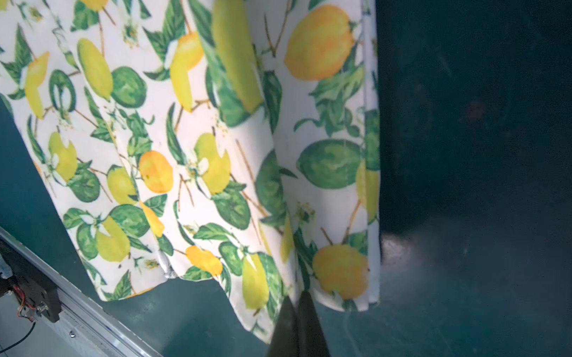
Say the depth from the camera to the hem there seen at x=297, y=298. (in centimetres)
~8.7 cm.
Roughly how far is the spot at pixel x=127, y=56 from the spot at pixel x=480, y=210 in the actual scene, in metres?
~0.156 m.
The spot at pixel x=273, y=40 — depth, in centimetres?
~8.4 cm.
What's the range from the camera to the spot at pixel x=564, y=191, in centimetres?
~7.5 cm.
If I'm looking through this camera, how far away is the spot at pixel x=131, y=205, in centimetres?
~14.9 cm.
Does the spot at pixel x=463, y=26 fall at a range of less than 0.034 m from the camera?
No.
